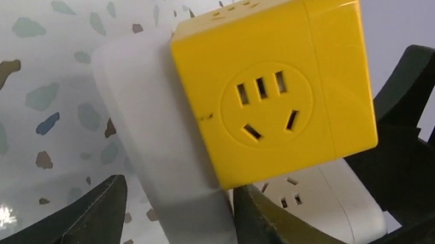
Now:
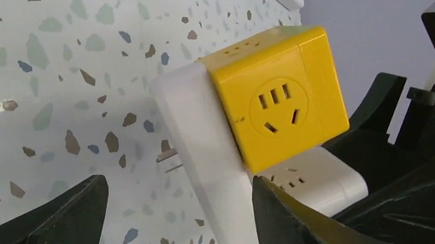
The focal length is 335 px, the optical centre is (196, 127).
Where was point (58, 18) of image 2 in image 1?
out of view
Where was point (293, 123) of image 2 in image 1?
moved
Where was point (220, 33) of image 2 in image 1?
hidden
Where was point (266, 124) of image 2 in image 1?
moved
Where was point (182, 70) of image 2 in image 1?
moved
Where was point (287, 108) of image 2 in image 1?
moved
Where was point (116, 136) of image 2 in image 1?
hidden
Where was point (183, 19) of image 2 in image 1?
out of view
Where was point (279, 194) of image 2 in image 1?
on the gripper
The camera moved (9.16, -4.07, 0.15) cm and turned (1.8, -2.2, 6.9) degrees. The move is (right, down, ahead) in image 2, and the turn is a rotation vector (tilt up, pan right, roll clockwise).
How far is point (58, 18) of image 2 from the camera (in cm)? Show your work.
Match in image 1: out of view, so can't triangulate
Depth ~ 26.9 cm
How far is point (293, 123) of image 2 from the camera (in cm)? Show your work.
Match in image 1: it moved, so can't triangulate
Depth ~ 16.6 cm
